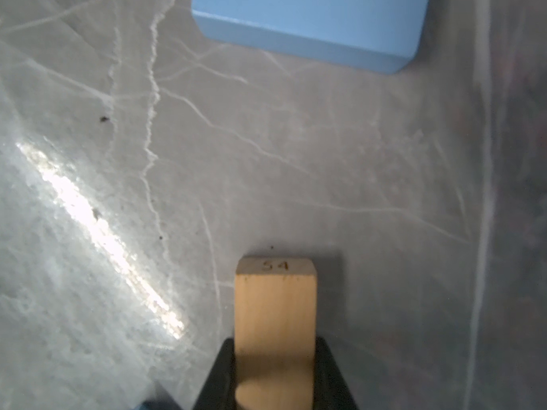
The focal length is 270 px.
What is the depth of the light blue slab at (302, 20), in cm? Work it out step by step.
True span ≈ 5.8 cm
Edges: (195, 20), (424, 20)
Apparent span = 424 - 195 = 229 px
Depth = focal length × true span / apparent span = 270 × 5.8 / 229 = 6.8 cm
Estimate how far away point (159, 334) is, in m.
0.095
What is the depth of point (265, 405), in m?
0.080
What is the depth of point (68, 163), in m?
0.087
